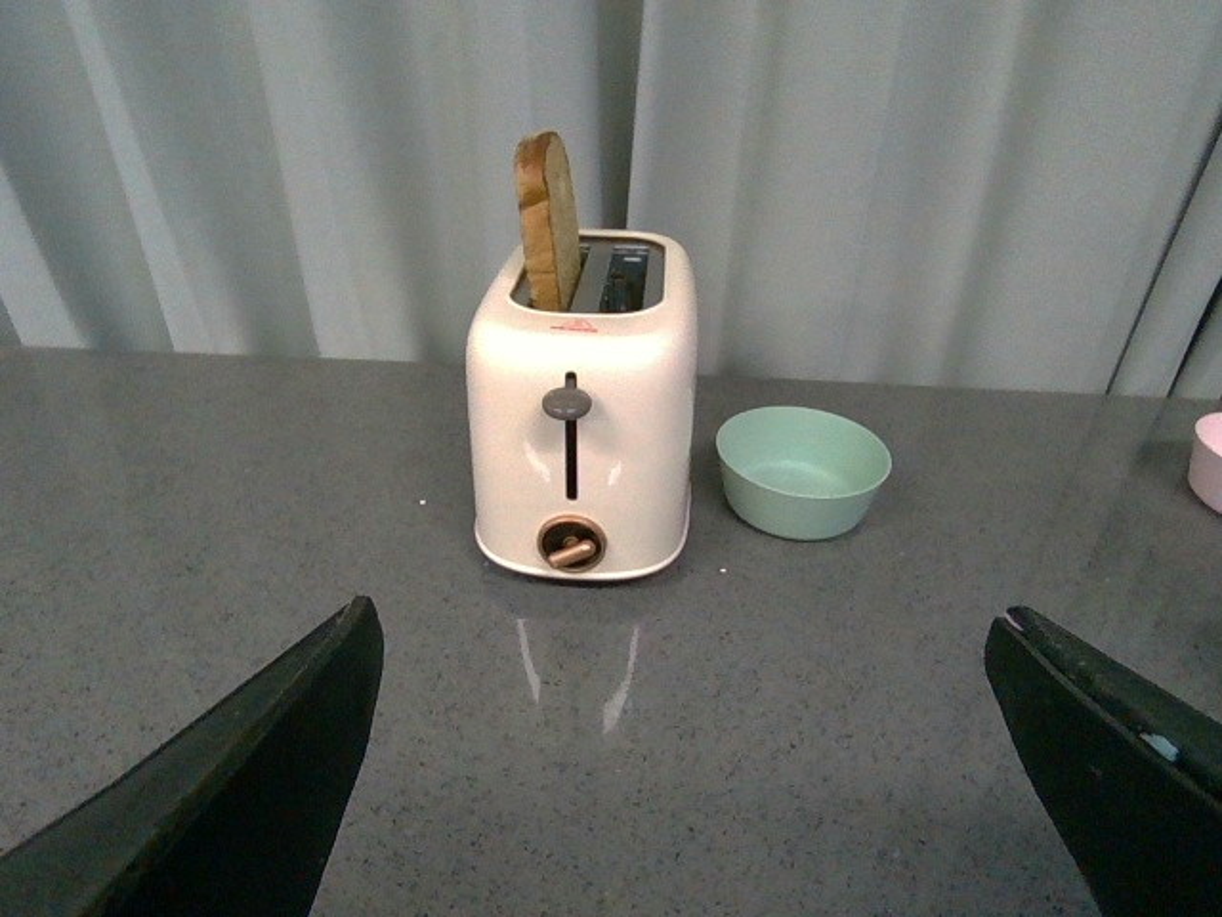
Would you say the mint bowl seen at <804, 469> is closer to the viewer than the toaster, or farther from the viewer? farther
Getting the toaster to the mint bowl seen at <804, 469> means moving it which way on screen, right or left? right
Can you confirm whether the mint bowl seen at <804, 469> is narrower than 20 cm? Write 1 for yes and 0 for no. 1
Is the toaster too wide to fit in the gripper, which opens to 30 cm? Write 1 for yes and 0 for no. 0
